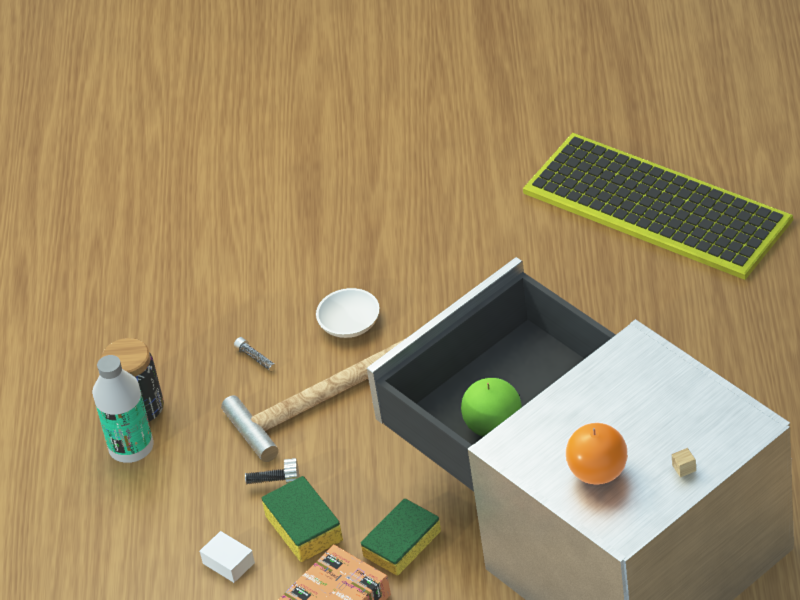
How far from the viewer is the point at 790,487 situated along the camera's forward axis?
3.566 meters

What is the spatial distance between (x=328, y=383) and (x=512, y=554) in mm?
432

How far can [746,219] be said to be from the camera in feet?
13.247

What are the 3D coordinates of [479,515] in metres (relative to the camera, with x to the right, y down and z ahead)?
(0.097, 0.263, 3.606)

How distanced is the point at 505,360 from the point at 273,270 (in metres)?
0.472

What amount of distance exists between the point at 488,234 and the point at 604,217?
6.40 inches

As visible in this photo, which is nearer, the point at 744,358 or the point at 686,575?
the point at 686,575

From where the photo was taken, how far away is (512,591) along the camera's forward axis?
11.989ft

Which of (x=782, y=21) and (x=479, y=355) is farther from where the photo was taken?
(x=782, y=21)

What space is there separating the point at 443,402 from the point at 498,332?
0.124 m

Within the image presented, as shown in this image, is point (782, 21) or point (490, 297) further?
point (782, 21)

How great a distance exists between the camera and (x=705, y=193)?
408.3 cm

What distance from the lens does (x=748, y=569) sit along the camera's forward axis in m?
3.594

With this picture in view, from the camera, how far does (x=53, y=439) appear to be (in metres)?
3.923

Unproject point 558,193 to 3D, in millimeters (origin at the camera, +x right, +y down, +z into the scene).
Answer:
(221, -148, 4116)

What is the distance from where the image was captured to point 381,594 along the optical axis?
11.984ft

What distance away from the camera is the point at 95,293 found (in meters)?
4.108
